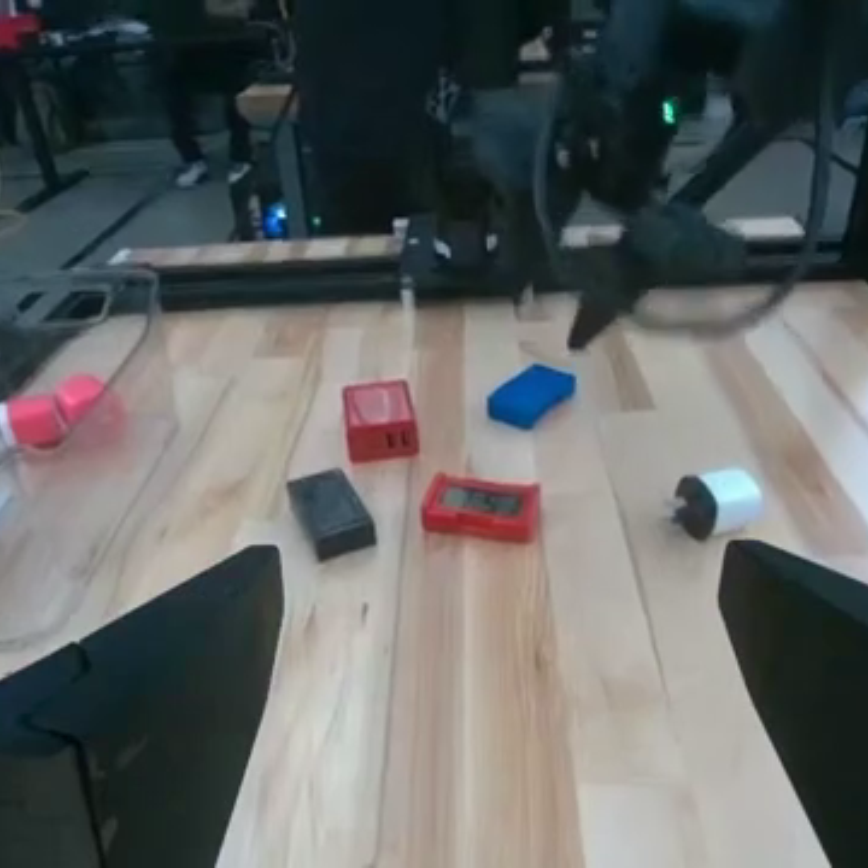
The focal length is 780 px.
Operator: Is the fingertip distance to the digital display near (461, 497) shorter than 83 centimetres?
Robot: Yes.
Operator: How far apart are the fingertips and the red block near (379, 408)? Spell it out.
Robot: Forty-one centimetres.
